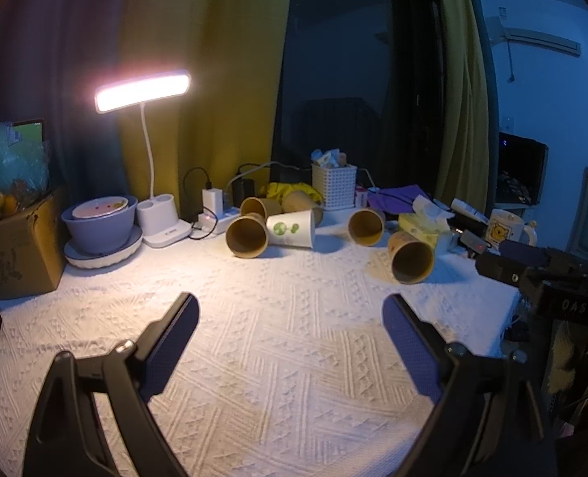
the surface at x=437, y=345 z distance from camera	7.2 centimetres
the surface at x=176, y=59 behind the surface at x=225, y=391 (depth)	15.9 centimetres
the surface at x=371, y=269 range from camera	40.1 centimetres
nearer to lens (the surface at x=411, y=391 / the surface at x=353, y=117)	The surface at x=411, y=391
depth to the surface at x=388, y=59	93.0 centimetres
